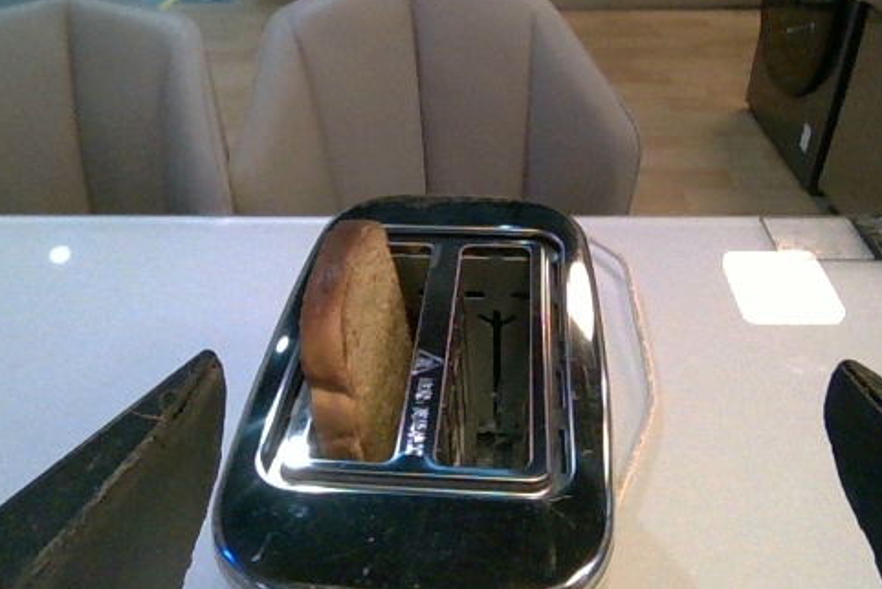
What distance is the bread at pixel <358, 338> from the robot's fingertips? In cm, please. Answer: 21.7
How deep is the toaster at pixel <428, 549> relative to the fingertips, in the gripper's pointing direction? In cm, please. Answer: 8.5
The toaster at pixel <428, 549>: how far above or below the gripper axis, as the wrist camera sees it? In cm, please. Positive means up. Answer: -15.6
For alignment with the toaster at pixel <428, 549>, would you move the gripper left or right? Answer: left
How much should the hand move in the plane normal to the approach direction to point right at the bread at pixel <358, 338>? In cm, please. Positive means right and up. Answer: -5.3, -12.9
